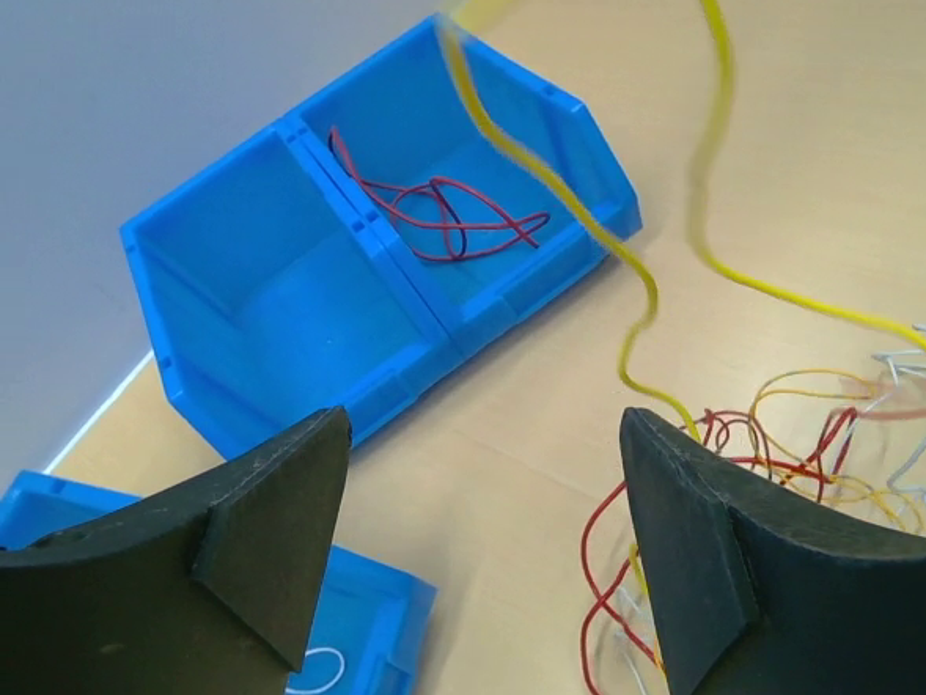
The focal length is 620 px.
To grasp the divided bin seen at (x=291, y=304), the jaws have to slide left.
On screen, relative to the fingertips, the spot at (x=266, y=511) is lower.
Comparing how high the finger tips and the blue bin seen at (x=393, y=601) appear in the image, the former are higher.
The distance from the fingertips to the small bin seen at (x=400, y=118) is 17.1 inches.
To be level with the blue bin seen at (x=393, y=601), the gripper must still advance 0.5 inches.
